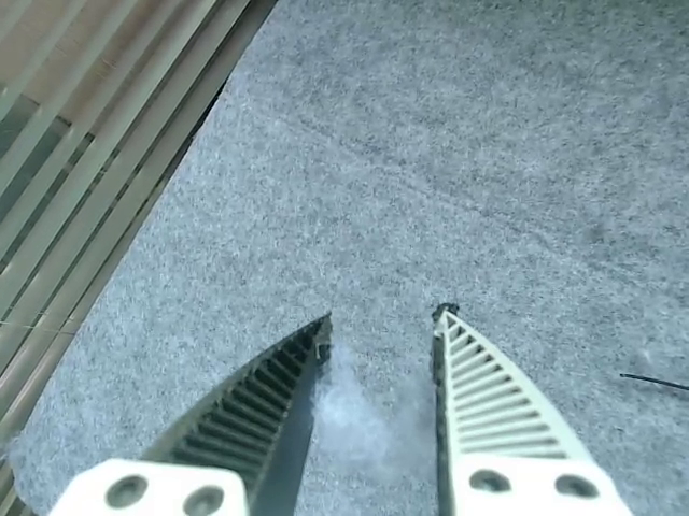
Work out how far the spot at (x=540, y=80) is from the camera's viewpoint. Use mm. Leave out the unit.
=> 258
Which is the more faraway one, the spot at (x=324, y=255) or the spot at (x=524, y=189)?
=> spot at (x=324, y=255)
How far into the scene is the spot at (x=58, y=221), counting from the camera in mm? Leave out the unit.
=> 360
